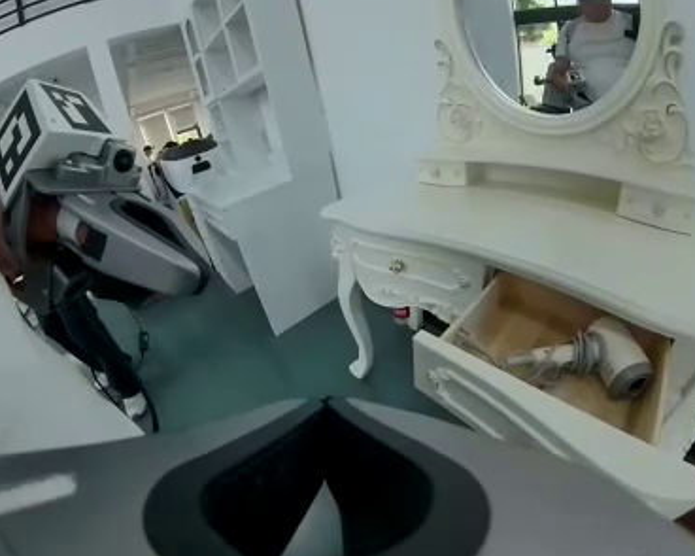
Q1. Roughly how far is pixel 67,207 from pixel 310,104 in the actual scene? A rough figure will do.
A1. 1.35 metres

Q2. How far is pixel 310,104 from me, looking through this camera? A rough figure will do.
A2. 1.22 metres

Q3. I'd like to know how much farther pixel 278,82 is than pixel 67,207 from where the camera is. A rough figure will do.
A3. 0.97 metres

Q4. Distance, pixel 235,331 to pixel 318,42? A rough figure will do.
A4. 1.61 metres

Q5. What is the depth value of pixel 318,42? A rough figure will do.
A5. 1.06 metres

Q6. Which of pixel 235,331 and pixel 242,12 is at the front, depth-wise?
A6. pixel 242,12

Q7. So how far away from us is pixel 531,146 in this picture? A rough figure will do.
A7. 0.65 metres

